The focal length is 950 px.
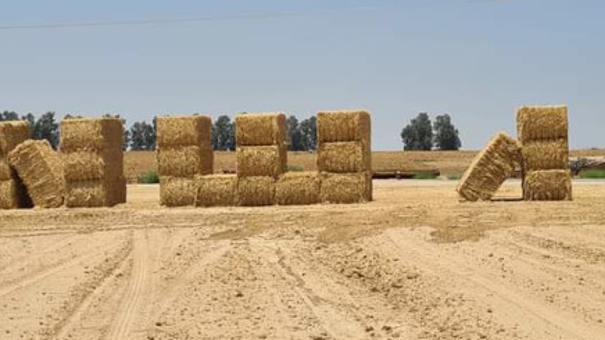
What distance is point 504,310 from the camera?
31.7 feet

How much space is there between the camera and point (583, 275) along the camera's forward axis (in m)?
11.5

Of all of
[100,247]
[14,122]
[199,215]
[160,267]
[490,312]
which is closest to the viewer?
[490,312]

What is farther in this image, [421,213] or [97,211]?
[97,211]

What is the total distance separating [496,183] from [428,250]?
9.19m

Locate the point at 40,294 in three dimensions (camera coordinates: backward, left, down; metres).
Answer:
(-11.66, 3.20, 1.53)

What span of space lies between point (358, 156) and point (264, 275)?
11.2m

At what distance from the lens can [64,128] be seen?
24.1m

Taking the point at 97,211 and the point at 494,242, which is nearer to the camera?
the point at 494,242

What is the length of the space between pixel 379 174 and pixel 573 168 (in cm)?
1030

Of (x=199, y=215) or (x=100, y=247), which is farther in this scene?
(x=199, y=215)

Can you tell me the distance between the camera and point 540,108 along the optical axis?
2244 cm

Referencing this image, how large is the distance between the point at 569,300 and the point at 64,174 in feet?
54.9

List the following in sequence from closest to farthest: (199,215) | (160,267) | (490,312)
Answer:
(490,312)
(160,267)
(199,215)

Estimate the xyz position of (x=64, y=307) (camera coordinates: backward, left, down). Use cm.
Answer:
(-1073, 268, 155)

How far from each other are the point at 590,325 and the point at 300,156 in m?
63.8

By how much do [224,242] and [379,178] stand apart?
29.4 metres

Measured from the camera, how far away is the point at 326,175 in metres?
23.8

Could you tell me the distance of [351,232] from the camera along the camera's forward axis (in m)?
16.5

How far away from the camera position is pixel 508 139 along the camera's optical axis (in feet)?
74.9

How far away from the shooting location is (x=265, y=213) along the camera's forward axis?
21.3 m

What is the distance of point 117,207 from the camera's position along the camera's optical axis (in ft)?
80.7

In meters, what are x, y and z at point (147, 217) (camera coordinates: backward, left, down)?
(-21.37, 3.47, 1.06)
